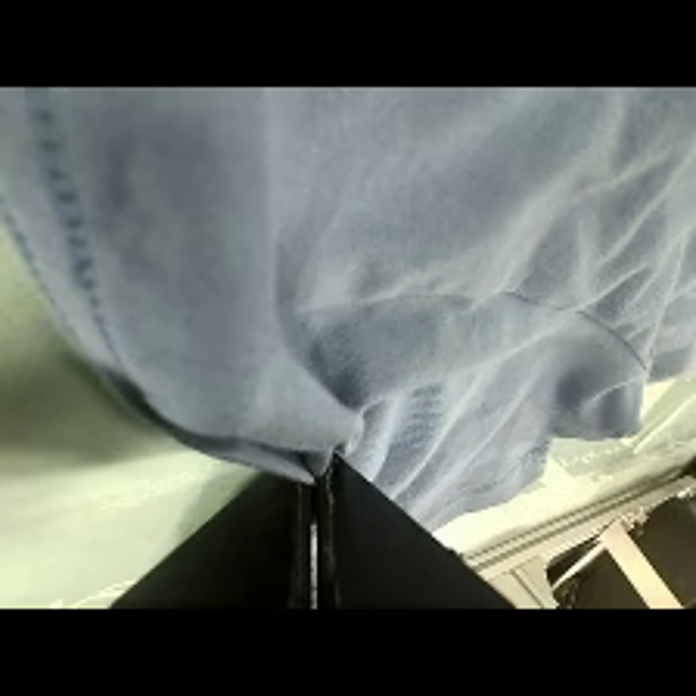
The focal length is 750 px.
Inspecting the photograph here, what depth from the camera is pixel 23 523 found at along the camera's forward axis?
134 millimetres
